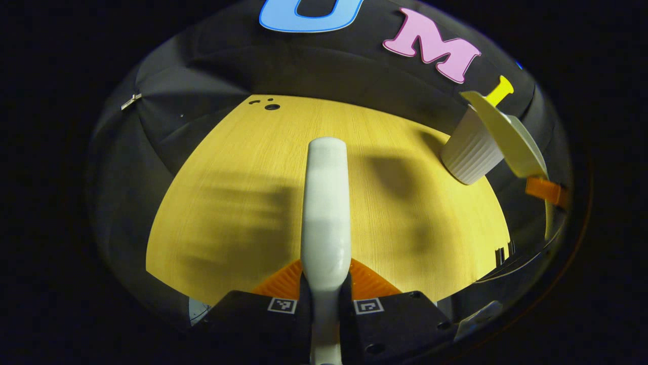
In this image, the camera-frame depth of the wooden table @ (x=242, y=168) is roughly 12 inches.
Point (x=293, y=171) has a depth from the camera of 12 inches.
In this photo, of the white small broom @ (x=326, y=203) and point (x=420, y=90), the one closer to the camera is the white small broom @ (x=326, y=203).
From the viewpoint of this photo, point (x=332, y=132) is 16 inches away.
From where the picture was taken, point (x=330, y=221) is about 4 inches away.
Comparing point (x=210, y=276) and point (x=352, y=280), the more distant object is point (x=210, y=276).
